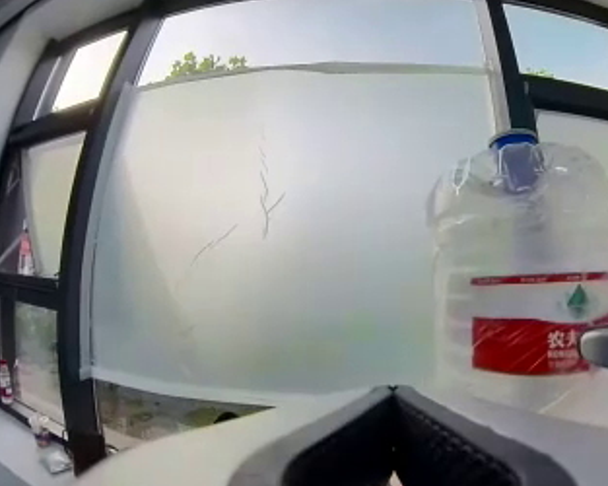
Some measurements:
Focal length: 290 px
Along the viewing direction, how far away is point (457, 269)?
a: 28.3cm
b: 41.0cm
a: 28.3cm
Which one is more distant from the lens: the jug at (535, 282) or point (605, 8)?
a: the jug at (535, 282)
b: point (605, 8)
b: point (605, 8)
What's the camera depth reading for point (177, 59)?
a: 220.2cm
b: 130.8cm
b: 130.8cm
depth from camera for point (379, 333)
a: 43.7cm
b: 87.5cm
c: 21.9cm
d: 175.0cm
b: 87.5cm
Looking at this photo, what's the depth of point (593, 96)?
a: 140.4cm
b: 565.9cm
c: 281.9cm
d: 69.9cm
d: 69.9cm
